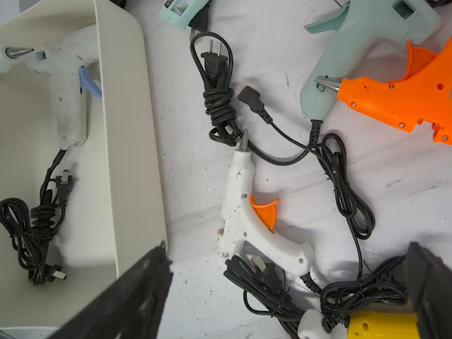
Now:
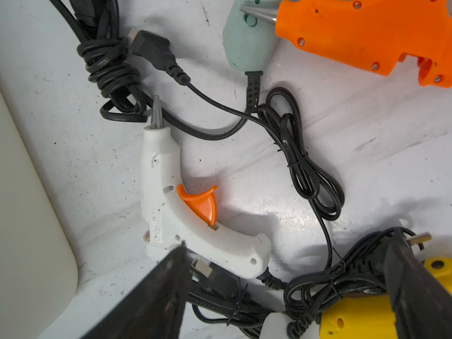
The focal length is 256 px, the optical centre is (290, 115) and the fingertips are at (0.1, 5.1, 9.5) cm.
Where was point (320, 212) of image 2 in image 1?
[355, 231]
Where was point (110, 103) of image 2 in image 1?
[215, 129]
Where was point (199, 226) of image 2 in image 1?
[262, 228]
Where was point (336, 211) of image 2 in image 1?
[368, 232]
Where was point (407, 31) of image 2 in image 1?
[423, 105]
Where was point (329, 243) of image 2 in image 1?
[360, 258]
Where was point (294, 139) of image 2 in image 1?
[341, 171]
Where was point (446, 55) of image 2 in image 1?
[449, 122]
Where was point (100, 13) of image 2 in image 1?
[221, 73]
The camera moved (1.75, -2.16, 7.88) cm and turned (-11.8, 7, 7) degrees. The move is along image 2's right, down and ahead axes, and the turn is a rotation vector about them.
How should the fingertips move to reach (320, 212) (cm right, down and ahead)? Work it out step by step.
Same point in image 1: (355, 231)
Lens distortion: small
With the camera's turn undone = (355, 231) rotated by (11.8, -7, -7) degrees = (329, 164)
Disparity in y = 164 - 212 = -48 px
Pixels from centre = 164 - 115 = 49 px
Depth = (focal length * move down - pixels from centre * move ahead) / disparity = (256 * (-2.16) - 49 * 7.88) / (-48) = (-552.96 - 386.12) / (-48) = -939.08 / (-48) = 19.6 cm
Right of the camera ≈ 2.3 cm
Down from the camera ≈ 6.9 cm
Offset = (right, down, depth) - fingertips = (2.3, 6.9, 19.6) - (0.1, 5.1, 9.5) = (2.2, 1.8, 10.1) cm
Between the fingers? no
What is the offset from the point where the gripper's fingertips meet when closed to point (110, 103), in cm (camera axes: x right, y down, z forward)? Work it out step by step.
Same point in image 1: (215, 129)
Lens distortion: small
With the camera's turn undone = (215, 129) rotated by (11.8, -7, -7) degrees = (178, 87)
Disparity in x = 178 - 110 = 68 px
Pixels from centre = 178 - 290 = -112 px
Depth = (focal length * move right - pixels from centre * move ahead) / disparity = (256 * 1.75 - (-112) * 7.88) / 68 = (448 - (-882.56)) / 68 = 1330.56 / 68 = 19.6 cm
Right of the camera = (x - centre x) * depth / focal length = (110 - 290) * 19.6 / 256 = -13.8 cm
Down from the camera = (y - centre y) * depth / focal length = (103 - 115) * 19.6 / 256 = -0.9 cm
Offset = (right, down, depth) - fingertips = (-13.8, -0.9, 19.6) - (0.1, 5.1, 9.5) = (-13.9, -6.0, 10.1) cm
Between the fingers? no
